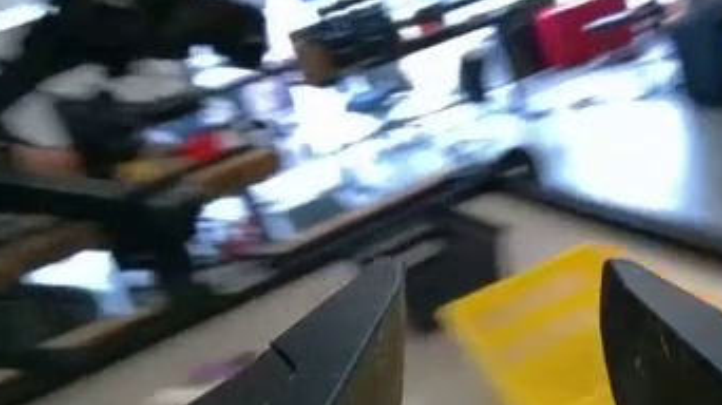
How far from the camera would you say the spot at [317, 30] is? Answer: 347.7 centimetres
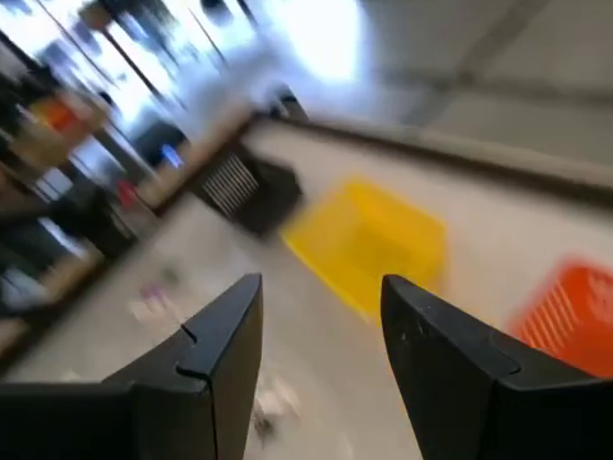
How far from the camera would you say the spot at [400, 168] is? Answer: 45.6 centimetres
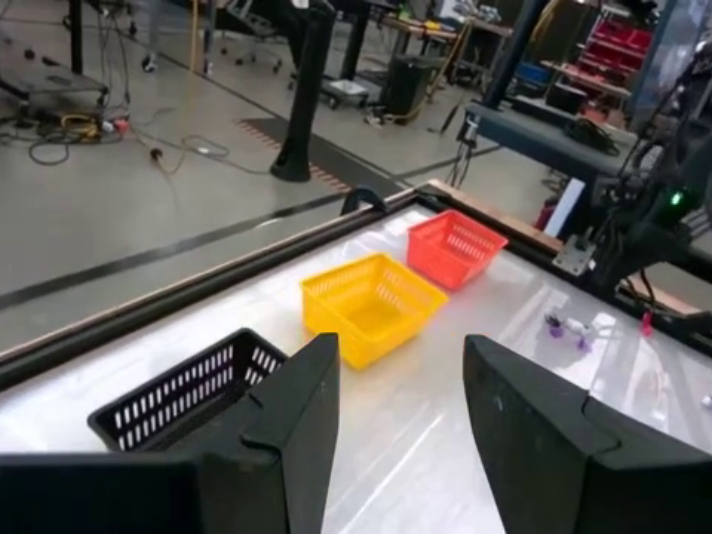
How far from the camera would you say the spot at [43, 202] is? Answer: 210.4 centimetres
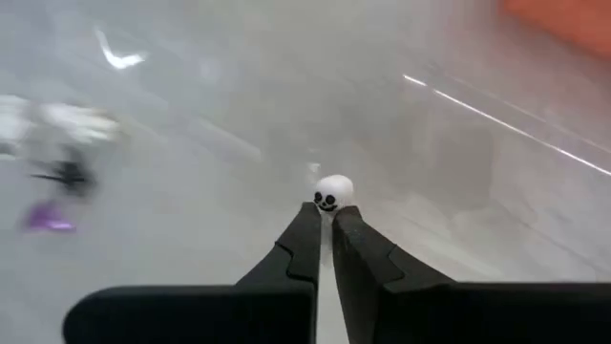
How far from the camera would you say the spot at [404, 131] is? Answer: 14.1 centimetres
